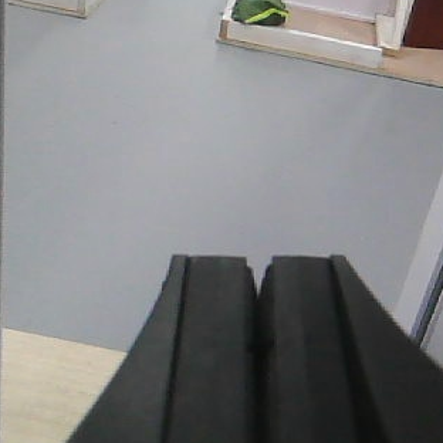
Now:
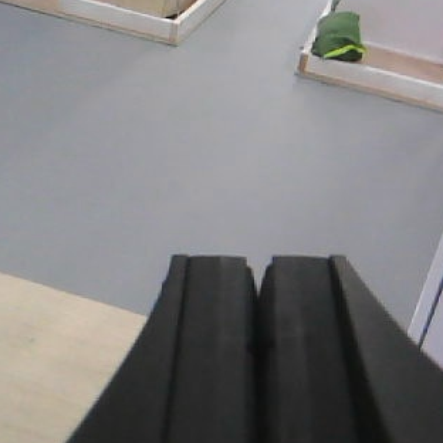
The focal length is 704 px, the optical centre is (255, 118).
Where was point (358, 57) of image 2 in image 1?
[281, 21]
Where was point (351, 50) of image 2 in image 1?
[273, 14]
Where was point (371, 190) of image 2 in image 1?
[303, 167]
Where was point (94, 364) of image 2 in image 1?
[9, 407]
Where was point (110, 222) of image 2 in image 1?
[20, 232]
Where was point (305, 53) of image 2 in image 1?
[226, 19]
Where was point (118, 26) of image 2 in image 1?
[19, 0]
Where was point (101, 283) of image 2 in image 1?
[13, 307]
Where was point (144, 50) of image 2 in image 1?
[49, 26]
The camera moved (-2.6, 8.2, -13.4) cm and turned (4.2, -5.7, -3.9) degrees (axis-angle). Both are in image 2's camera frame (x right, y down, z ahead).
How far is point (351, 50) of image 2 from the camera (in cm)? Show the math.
Same point in image 1: (273, 14)
Lens distortion: small
With the camera's turn undone = (273, 14) rotated by (-4.2, 5.7, 3.9) degrees = (348, 69)
Parallax in y = 69 - 50 = 19 px
Pixels from centre = 69 - 118 = -49 px
Depth = (focal length * move down - pixels from centre * move ahead) / parallax = (704 * 8.2 - (-49) * (-13.4)) / 19 = (5772.8 - 656.6) / 19 = 5116.2 / 19 = 269.3 cm
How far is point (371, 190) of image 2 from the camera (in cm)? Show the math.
Same point in image 1: (303, 167)
Lens distortion: small
With the camera's turn undone = (303, 167) rotated by (-4.2, 5.7, 3.9) degrees = (369, 226)
Parallax in y = 226 - 190 = 36 px
Pixels from centre = 226 - 118 = 108 px
Depth = (focal length * move down - pixels from centre * move ahead) / parallax = (704 * 8.2 - 108 * (-13.4)) / 36 = (5772.8 - (-1447.2)) / 36 = 7220 / 36 = 200.6 cm
